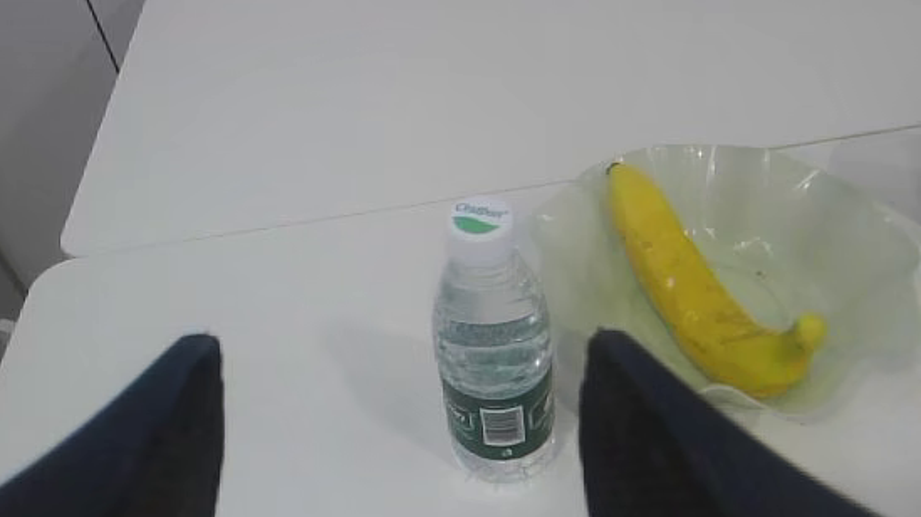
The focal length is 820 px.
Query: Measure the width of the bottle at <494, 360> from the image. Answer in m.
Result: 0.058
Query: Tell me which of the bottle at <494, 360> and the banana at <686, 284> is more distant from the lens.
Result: banana
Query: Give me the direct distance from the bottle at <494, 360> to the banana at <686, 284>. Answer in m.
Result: 0.169
